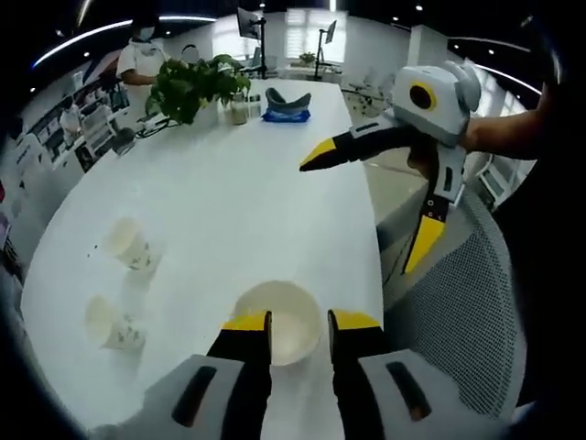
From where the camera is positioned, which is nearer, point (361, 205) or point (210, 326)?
point (210, 326)

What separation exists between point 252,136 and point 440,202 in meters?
0.568

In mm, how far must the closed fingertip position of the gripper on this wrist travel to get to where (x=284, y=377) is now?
154

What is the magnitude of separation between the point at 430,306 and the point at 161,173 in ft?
2.187

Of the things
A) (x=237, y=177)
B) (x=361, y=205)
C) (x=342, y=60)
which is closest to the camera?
(x=361, y=205)

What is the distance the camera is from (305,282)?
26.9 centimetres

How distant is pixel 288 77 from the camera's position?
2.803m

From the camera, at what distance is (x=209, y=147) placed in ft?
1.731

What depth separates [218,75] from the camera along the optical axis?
1.589ft

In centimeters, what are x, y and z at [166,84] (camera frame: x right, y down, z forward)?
(-42.1, -43.1, 39.8)

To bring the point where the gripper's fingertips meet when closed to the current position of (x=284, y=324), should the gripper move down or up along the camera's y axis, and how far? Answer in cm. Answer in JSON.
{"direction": "down", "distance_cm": 3.9}

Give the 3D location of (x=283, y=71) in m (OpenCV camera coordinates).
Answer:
(-0.251, -2.635, 2.734)

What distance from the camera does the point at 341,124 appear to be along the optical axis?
2.227ft

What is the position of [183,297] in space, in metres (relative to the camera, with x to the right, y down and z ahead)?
(-0.170, 0.117, 0.236)

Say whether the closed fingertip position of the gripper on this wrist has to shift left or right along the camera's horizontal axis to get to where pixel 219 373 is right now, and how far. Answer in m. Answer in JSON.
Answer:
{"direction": "left", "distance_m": 0.024}

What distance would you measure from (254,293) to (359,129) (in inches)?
7.90

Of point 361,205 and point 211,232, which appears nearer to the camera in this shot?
point 211,232

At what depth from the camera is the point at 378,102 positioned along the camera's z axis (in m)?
3.277

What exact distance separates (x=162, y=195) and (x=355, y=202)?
17.40 inches

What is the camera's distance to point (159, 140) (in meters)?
0.597

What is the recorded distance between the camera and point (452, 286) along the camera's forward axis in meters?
0.188

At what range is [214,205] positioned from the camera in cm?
36.2

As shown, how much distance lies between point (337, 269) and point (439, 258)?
16.0cm

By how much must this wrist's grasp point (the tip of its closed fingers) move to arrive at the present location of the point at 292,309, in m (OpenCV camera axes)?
(-0.002, 0.026, 0.028)

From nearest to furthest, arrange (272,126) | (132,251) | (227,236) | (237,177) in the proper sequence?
(132,251) < (227,236) < (237,177) < (272,126)

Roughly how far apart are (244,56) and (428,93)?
5724 mm

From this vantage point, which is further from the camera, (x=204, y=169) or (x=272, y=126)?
(x=272, y=126)
